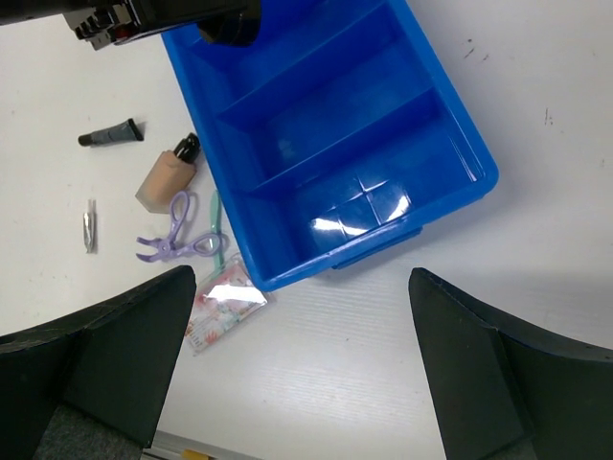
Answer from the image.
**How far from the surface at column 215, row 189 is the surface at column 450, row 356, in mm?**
~361 mm.

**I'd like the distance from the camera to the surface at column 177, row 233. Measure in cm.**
~43.2 cm.

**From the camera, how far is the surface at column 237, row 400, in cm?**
~40.1 cm.

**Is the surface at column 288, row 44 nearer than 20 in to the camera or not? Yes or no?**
Yes.

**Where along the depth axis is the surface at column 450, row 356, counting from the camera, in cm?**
~10.5 cm.

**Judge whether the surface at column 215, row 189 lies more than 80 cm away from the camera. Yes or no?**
No.

